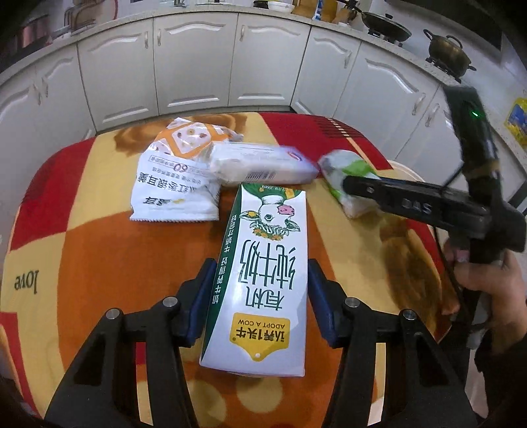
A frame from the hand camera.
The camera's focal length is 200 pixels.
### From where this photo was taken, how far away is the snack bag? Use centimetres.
16.5 cm

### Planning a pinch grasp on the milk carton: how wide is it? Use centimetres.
4.7 cm

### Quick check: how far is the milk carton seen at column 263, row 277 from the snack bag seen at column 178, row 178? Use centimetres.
11.9 cm

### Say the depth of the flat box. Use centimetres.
15.1 cm

